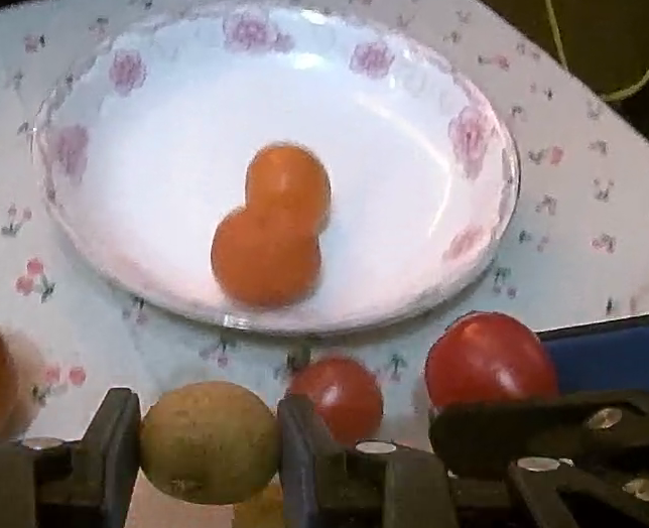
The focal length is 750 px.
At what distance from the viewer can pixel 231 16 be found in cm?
31.9

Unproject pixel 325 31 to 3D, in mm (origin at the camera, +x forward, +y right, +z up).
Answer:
(325, 2, 103)

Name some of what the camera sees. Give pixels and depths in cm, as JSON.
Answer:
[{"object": "kiwi", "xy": [209, 440], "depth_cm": 13.2}]

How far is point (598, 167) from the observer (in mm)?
329

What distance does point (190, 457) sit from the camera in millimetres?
132

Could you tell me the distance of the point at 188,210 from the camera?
27.2 cm

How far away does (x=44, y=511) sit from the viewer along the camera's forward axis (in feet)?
0.31

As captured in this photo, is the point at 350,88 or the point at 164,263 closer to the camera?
the point at 164,263

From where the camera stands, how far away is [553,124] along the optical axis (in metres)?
0.35

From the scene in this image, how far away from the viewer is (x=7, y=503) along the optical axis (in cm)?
8.2

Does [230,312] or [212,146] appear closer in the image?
[230,312]

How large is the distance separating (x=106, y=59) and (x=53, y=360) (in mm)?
130

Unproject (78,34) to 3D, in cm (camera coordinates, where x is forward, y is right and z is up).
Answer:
(34.7, -12.1, 11.4)

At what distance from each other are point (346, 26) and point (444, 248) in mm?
120

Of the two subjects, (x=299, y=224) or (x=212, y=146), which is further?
(x=212, y=146)

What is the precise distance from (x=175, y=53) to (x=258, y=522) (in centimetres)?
20.7

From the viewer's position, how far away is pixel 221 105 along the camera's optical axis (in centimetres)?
31.0

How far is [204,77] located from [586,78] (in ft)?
1.37
